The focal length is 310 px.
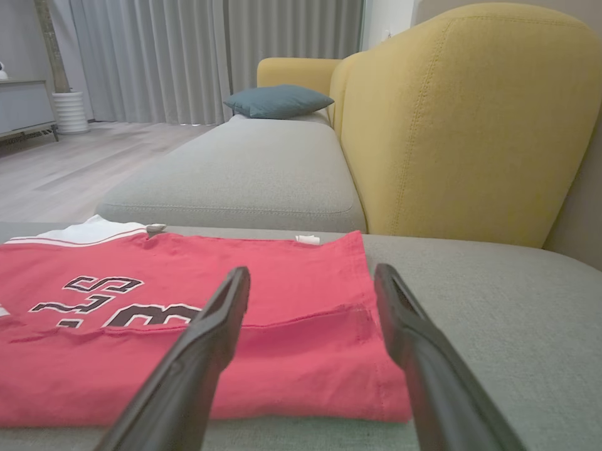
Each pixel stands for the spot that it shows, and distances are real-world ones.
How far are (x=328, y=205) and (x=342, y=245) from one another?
0.272 m

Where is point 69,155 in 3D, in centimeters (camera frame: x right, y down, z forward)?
(-168.3, -51.3, 229.3)

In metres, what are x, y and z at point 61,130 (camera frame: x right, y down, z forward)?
(-2.218, -0.880, 2.926)

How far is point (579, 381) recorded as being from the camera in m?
0.206

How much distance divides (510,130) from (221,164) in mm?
570

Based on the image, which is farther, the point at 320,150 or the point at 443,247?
the point at 320,150

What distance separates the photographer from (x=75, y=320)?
0.240 metres

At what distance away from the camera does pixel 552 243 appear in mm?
535

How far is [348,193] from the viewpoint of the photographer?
0.684 meters

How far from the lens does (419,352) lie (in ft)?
0.241

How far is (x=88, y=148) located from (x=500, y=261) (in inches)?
115.81

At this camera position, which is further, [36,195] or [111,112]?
[111,112]

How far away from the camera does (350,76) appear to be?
136.8 centimetres

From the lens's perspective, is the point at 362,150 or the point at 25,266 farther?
the point at 362,150

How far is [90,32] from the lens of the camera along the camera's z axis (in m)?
3.347

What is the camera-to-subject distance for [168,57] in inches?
135.14

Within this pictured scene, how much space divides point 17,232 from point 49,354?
30.5 cm

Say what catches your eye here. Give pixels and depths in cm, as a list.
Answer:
- wooden floor [31, 175]: 183.3 cm
- teal cushion [278, 99]: 163.8 cm
- yellow padded backrest [471, 119]: 45.5 cm
